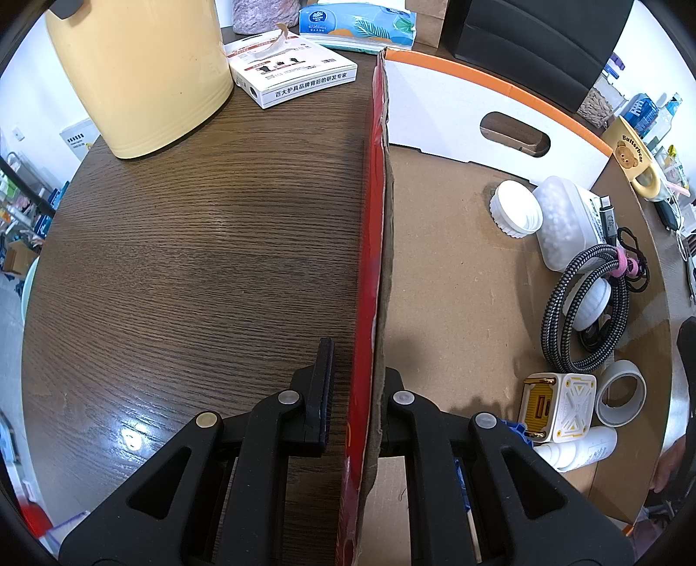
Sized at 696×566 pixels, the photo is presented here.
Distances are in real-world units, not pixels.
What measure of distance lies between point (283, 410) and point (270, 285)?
78 mm

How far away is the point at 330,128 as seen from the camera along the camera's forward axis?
18.0 cm

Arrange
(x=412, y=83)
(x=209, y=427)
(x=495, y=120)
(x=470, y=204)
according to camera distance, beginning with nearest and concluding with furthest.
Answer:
(x=209, y=427), (x=412, y=83), (x=470, y=204), (x=495, y=120)

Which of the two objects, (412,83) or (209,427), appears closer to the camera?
(209,427)

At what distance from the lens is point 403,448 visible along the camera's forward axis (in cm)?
6.8

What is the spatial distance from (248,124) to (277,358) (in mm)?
175

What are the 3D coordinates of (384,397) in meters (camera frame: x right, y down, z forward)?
(0.012, 0.038, 0.079)

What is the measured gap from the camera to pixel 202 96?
0.159 meters

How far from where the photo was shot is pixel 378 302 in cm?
6.8

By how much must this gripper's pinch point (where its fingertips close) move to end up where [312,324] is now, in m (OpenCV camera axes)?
(-0.017, -0.011, 0.002)

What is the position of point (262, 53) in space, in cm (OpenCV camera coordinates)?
(-8.4, -22.3, 18.9)

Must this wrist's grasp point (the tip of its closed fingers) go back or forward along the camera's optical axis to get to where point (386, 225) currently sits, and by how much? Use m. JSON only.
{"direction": "back", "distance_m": 0.054}

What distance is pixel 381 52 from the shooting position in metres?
0.111

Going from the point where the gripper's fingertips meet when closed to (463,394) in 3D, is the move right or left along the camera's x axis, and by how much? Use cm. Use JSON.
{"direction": "right", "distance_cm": 6.3}

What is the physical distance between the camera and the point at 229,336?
0.418ft

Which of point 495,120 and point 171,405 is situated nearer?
point 171,405

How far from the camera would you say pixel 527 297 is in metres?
0.146

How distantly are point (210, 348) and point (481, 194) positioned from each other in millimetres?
199

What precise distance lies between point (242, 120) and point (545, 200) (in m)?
0.239

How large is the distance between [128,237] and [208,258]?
2.96 inches

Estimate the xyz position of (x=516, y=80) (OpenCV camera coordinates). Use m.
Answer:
(0.262, -0.301, 0.265)

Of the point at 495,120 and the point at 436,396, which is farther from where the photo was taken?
the point at 495,120

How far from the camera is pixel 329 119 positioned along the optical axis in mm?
183

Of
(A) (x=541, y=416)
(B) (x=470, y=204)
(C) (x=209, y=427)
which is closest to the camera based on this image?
(C) (x=209, y=427)

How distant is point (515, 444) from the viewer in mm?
53

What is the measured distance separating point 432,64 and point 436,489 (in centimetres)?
19.1

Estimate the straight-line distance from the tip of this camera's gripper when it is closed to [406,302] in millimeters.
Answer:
39
